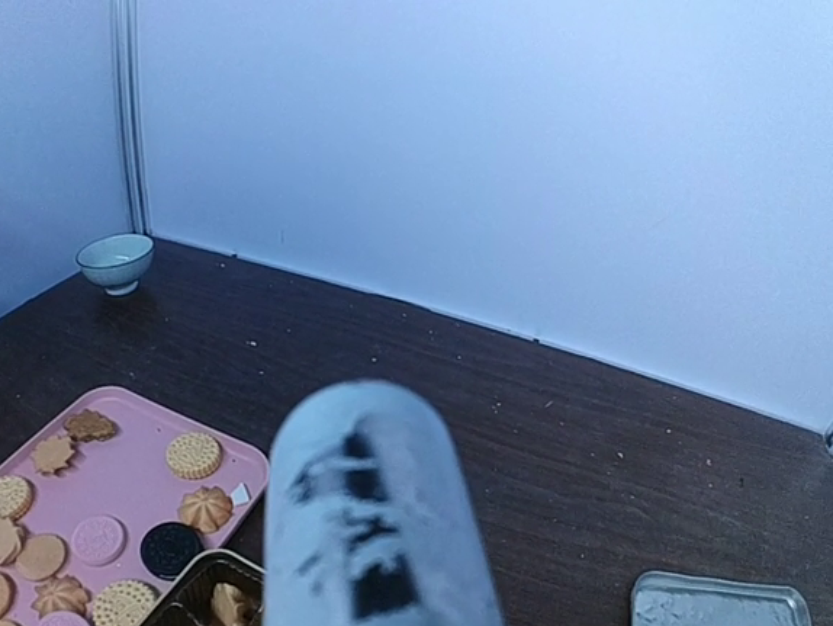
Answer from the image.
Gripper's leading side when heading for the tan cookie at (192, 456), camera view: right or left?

left

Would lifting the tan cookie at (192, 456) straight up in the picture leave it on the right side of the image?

no

